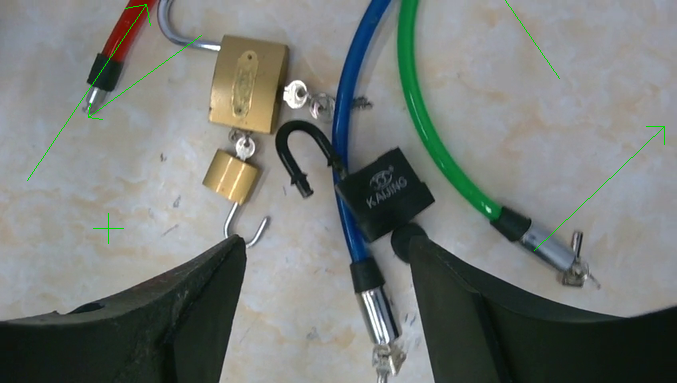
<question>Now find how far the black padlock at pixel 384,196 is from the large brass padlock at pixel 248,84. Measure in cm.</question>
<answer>Straight line: 12.9 centimeters.</answer>
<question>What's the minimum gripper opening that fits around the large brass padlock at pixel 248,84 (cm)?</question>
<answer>Roughly 5.2 centimeters.</answer>
